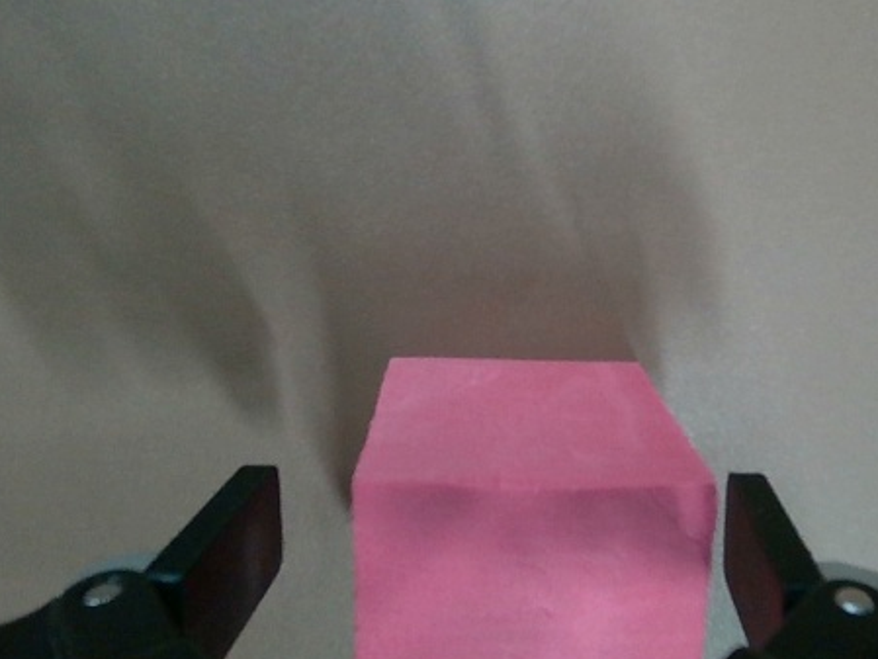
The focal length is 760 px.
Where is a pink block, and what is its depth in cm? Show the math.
Position in the image: (534, 495)
Edge pixels: (354, 522), (714, 522)
Size in pixels = 714 - 354 = 360 px
Physical size: about 5.9 cm
Distance = focal length * physical size / size in pixels = 760 * 5.9 / 360 = 12.5 cm
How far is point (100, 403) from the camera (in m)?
0.17
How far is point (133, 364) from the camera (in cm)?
17.1
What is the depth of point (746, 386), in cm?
18.7
